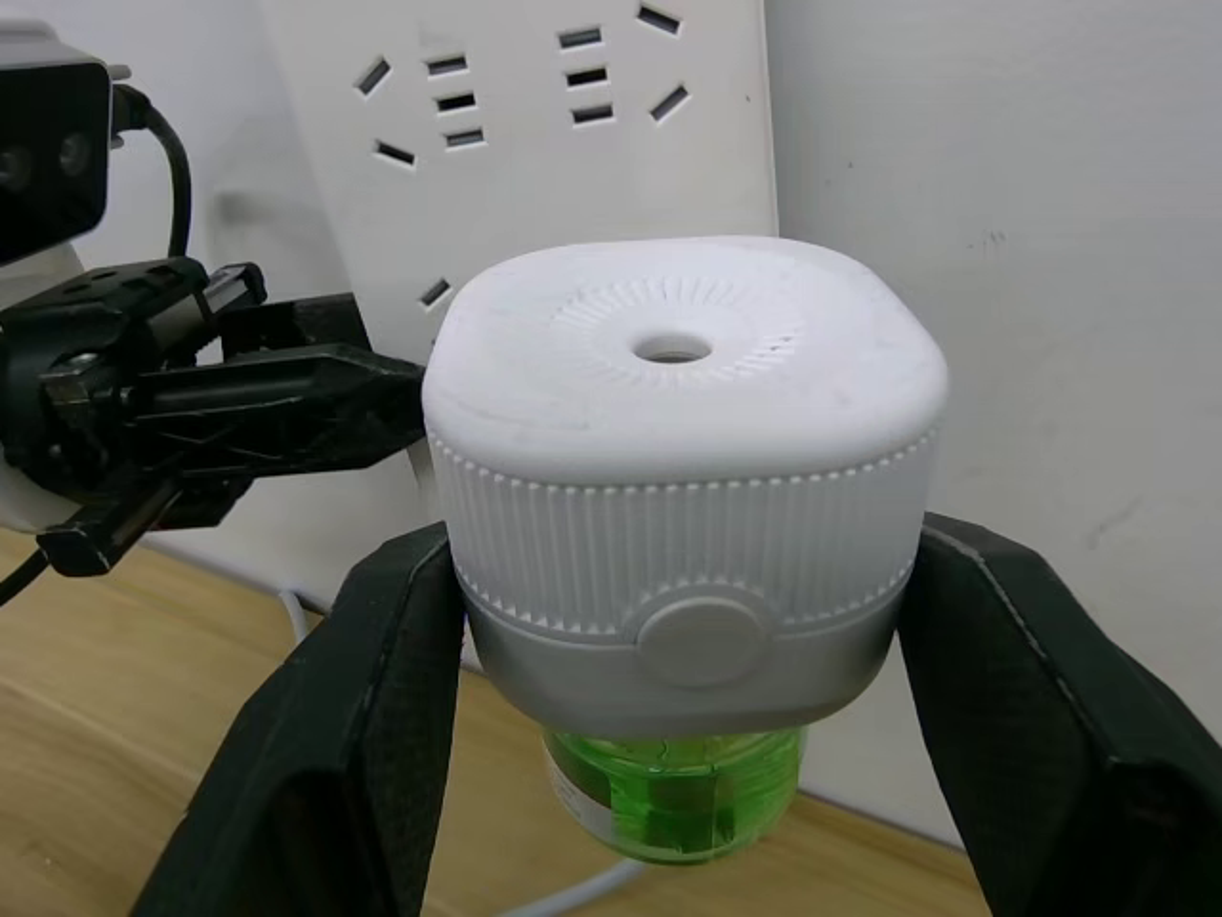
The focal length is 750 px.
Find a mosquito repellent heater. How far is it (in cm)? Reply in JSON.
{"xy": [686, 470], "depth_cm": 6.8}
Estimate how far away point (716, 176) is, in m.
0.140
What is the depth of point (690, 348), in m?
0.086
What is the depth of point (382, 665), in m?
0.068
